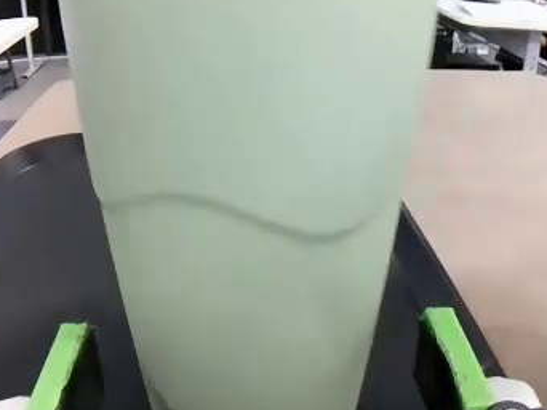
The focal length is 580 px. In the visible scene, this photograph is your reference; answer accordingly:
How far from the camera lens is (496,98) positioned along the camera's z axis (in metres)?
0.561

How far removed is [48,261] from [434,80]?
1.546ft

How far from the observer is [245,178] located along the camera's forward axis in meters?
0.103

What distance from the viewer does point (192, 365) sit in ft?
0.436

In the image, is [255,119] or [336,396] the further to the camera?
[336,396]

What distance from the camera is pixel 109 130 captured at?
107 mm

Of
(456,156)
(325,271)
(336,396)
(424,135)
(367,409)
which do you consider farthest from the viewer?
(424,135)

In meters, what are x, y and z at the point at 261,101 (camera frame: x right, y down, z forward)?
(-0.002, -0.017, 0.096)

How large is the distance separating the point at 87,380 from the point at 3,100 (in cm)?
391.4

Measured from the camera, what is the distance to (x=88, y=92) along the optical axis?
4.21 inches

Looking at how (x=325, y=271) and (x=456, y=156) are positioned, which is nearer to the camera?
(x=325, y=271)

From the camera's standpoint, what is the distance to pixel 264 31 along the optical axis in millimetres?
89

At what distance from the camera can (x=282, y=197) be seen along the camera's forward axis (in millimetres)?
106

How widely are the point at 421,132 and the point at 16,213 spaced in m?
0.321

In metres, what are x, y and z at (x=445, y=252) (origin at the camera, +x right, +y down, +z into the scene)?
(0.093, 0.026, 0.303)

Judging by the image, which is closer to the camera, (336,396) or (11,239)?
(336,396)

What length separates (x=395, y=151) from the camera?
0.117 metres

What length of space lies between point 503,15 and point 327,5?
1.839 meters

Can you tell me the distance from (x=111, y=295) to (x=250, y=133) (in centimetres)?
19.3

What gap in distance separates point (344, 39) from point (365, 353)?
0.090 m

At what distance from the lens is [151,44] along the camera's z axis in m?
0.092

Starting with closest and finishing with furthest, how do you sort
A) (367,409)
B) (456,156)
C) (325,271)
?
1. (325,271)
2. (367,409)
3. (456,156)

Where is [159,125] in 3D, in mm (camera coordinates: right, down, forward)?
(-20, -14, 100)
